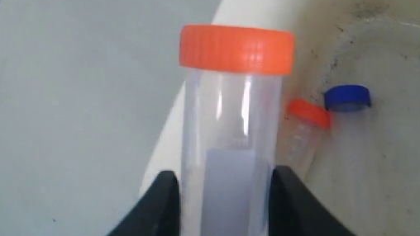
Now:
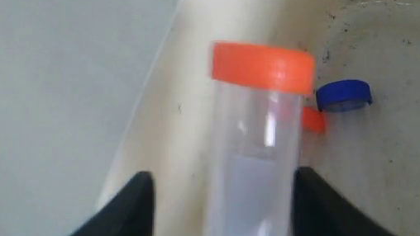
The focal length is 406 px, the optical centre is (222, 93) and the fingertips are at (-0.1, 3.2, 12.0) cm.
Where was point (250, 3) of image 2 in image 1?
[273, 13]
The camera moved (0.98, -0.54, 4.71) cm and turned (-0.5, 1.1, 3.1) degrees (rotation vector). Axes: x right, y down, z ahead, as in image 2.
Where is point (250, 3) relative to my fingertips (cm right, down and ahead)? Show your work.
Match in image 1: (273, 13)
Lens distortion: small, but the parallax is too slight for a reliable depth
Estimated depth ~ 24.3 cm
Right of the camera = (x - centre x) * depth / focal length = (250 - 222) * 24.3 / 406 = 1.7 cm
Down from the camera = (y - centre y) * depth / focal length = (3 - 93) * 24.3 / 406 = -5.4 cm
From the fingertips = (right, down, depth) - fingertips = (1.7, -5.4, 24.3) - (-0.1, 3.2, 12.0) = (1.8, -8.6, 12.3) cm
Between the fingers? no
